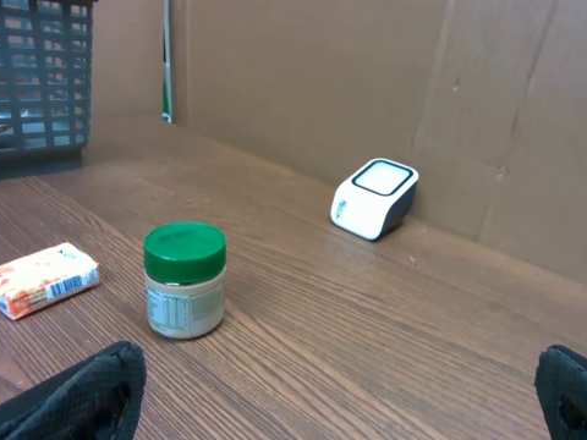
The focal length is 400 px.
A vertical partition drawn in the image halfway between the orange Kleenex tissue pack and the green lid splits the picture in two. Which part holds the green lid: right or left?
right
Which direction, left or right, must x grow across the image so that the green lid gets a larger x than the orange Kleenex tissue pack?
right
